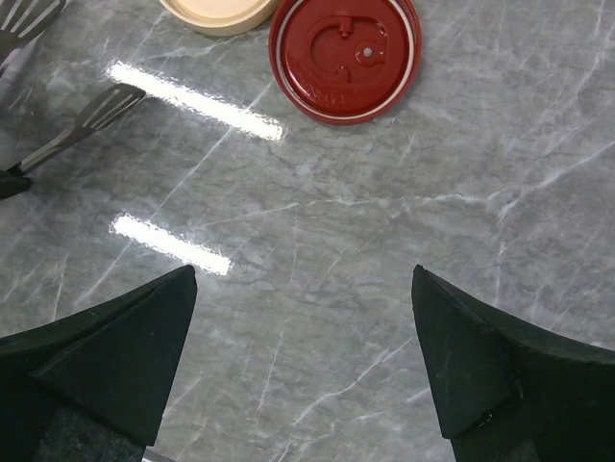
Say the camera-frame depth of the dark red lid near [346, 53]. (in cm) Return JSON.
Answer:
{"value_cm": 30.2}
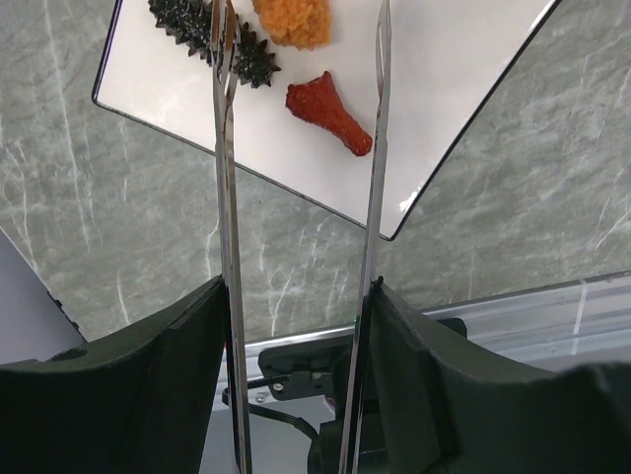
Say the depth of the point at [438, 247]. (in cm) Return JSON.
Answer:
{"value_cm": 31.8}
